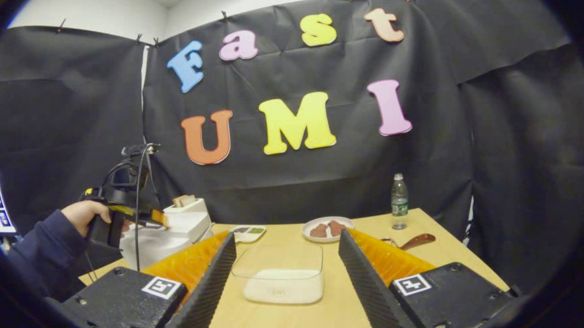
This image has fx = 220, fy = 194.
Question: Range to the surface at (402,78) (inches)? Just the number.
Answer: 34.7

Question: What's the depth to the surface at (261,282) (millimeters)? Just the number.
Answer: 381

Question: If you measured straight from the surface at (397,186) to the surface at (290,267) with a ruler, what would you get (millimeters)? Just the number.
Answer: 463

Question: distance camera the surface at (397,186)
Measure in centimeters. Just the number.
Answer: 67.2

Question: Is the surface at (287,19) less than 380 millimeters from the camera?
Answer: No.

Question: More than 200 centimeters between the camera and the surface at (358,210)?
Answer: No.

